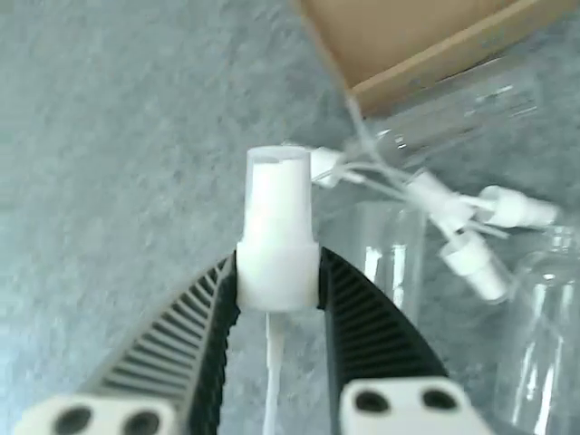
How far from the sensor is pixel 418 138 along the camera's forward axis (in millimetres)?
274

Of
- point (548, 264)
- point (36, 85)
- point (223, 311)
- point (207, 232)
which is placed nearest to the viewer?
point (223, 311)

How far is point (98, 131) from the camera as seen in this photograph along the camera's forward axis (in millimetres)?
324

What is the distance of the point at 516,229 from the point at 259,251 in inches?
7.91

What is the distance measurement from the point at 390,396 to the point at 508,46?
0.883ft

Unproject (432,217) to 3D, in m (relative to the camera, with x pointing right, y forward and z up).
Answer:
(0.091, 0.258, 0.001)

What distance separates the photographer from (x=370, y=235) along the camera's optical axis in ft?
0.881

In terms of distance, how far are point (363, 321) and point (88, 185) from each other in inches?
11.21

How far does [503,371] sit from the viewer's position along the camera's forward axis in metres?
0.244

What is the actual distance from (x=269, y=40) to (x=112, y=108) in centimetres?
13.5

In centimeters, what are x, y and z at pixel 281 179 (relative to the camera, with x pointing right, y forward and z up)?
(-0.2, 11.2, 1.1)

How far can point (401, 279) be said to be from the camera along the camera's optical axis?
260 mm

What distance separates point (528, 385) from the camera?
0.241m

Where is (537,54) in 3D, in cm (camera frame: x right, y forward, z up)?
(16.5, 27.1, 10.9)

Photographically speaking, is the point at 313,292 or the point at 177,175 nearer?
the point at 313,292

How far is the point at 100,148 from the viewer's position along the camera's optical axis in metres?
0.322

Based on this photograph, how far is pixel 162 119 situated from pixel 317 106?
12.0cm

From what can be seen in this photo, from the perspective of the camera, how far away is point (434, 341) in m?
0.254

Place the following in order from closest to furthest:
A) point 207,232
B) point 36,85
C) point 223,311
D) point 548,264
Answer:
point 223,311 → point 548,264 → point 207,232 → point 36,85

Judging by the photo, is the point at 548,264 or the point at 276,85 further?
the point at 276,85

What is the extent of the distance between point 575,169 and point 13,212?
0.406 meters

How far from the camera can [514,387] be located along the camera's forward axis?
24.2 cm

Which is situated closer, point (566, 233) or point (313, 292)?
point (313, 292)
